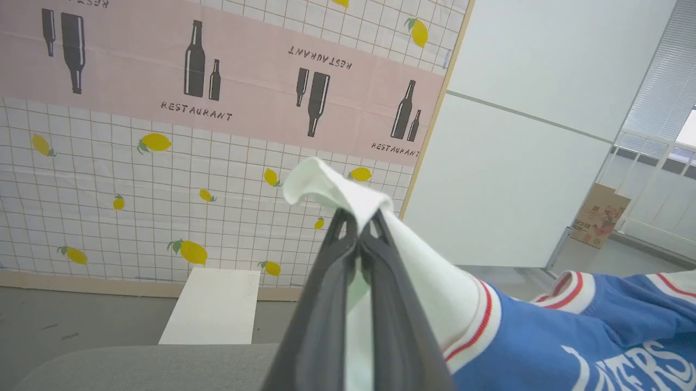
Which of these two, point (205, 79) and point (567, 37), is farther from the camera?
point (567, 37)

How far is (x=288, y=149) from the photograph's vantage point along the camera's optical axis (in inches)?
31.35

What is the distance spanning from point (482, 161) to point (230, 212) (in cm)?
107.1

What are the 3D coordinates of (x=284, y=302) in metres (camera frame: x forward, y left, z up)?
(1.025, 0.243, -0.458)

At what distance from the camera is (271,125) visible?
2.494 ft

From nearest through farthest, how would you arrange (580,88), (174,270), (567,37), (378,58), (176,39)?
1. (176,39)
2. (378,58)
3. (174,270)
4. (567,37)
5. (580,88)

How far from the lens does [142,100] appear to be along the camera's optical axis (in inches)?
25.97

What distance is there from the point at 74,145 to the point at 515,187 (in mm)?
1693

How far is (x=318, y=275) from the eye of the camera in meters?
0.071

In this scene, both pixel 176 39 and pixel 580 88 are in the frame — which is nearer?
pixel 176 39

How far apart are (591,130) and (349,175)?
4.388ft

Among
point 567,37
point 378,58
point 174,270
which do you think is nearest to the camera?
point 378,58

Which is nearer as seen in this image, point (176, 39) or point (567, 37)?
point (176, 39)

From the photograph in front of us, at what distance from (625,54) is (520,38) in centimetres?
64.7

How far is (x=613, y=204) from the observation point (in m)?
2.230

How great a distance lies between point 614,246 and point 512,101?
2376 millimetres

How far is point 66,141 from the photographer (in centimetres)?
65.3

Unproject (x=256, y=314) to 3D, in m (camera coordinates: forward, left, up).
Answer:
(0.945, 0.323, -0.468)

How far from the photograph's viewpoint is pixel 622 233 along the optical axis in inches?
94.76

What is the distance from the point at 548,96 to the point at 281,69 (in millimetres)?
1172

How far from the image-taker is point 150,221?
78.5cm

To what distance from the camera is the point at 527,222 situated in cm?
143.2

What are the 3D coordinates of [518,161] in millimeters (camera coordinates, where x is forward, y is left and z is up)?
(1255, -824, 115)
